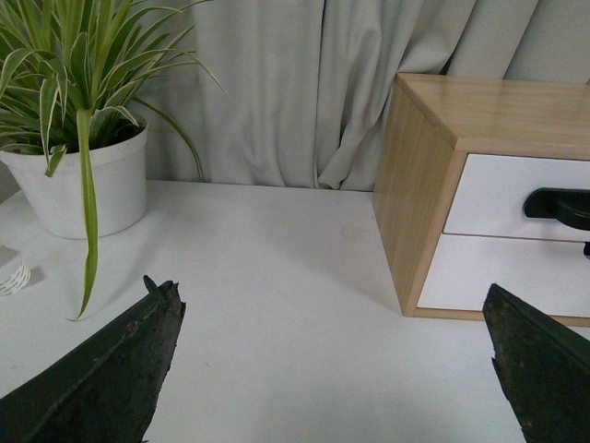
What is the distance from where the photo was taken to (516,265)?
0.356 metres

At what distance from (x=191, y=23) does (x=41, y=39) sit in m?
0.176

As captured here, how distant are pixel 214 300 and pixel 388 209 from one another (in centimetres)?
25.7

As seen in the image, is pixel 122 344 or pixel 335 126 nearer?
pixel 122 344

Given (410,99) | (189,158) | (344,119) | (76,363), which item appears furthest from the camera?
(189,158)

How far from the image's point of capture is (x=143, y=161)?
1.650 feet

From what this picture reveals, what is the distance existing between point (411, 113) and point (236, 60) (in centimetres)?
26.3

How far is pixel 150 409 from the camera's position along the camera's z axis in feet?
0.278

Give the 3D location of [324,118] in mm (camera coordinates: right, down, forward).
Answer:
(44, -162, 551)

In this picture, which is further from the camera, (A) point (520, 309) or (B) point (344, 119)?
(B) point (344, 119)

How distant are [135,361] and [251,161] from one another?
0.565 m

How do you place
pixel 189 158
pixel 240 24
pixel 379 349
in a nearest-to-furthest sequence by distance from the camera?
pixel 379 349 < pixel 240 24 < pixel 189 158

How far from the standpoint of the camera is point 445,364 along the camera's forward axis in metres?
0.357

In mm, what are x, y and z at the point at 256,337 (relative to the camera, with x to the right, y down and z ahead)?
(-39, 112, 373)

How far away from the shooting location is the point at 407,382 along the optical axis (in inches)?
13.36

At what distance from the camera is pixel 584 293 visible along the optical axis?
0.375 m

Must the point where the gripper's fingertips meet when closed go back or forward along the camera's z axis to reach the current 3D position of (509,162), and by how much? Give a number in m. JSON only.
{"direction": "forward", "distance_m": 0.197}

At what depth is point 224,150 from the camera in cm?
60.3

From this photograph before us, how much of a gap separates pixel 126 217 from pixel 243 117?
0.756ft

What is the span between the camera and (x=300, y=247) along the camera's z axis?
1.654 ft

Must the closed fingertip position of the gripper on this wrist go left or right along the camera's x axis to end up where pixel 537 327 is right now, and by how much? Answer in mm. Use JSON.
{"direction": "right", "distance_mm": 42}

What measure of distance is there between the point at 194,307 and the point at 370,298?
19.8 cm

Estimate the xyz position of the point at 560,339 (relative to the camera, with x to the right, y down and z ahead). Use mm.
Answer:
(55, 23, 75)

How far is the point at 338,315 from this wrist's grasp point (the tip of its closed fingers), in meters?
0.314

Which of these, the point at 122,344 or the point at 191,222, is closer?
the point at 122,344

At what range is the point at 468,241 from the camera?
34.2cm

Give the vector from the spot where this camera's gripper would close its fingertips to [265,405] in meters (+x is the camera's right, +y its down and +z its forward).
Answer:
(-0.035, 0.135, 0.212)
